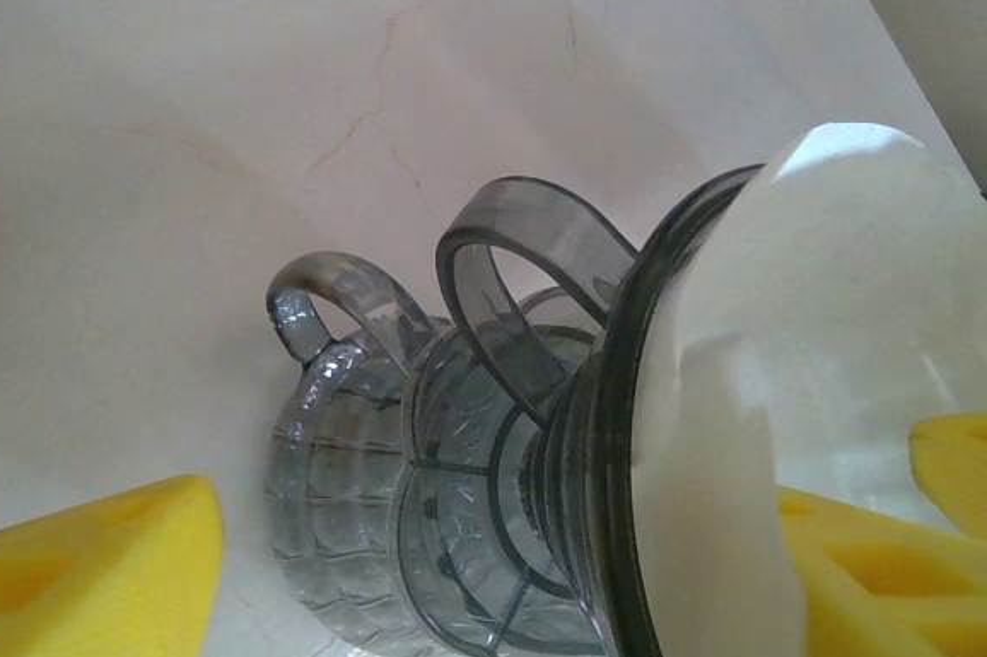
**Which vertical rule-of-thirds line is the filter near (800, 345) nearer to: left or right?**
right

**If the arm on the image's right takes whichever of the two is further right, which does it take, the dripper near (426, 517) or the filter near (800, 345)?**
the filter

